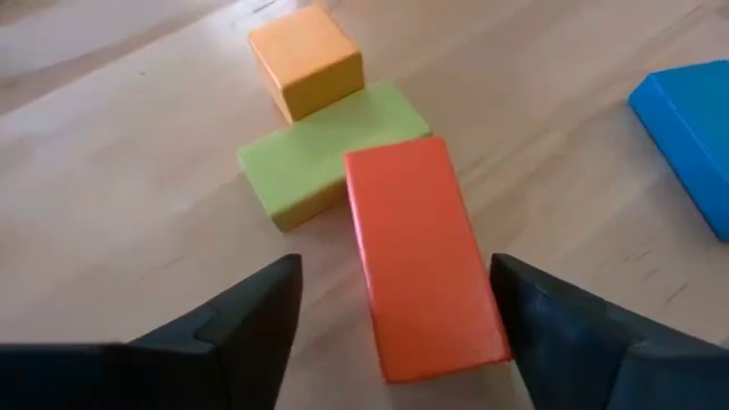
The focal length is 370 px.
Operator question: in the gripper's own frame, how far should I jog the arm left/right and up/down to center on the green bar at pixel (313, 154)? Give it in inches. Left: 1.1 inches / up: 1.2 inches
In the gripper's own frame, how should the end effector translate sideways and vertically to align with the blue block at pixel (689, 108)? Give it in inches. Right: 4.0 inches / up: 1.8 inches
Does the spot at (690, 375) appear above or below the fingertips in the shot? Below
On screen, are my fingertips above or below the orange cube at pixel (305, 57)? Below
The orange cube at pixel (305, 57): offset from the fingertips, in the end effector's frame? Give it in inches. Left: 1.2 inches / up: 2.4 inches / forward: 1.5 inches
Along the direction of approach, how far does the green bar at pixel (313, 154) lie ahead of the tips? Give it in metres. 0.029 metres
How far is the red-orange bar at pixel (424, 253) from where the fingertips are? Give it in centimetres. 1.7 centimetres
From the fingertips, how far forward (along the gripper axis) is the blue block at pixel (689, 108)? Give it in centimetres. 3.3 centimetres
